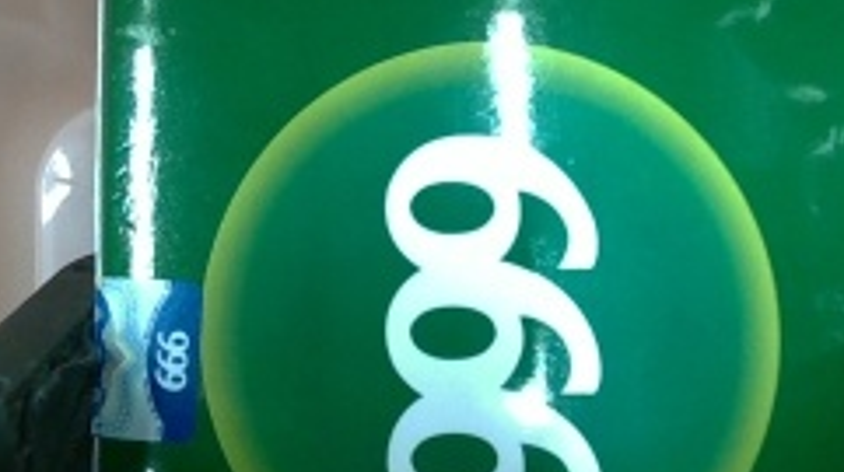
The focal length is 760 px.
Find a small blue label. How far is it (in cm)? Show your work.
Location: (148, 319)
Endpoints: (148, 281), (148, 438)
Span in the image = 438 - 281 = 157 px
Physical span ~ 1.6 cm
Distance from the camera = focal length * physical span / span in the image = 760 * 1.6 / 157 = 7.7 cm
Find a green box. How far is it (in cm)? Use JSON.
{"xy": [488, 316], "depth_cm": 7.6}
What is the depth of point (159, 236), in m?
0.08
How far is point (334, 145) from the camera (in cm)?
7.7
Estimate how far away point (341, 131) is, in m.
0.08
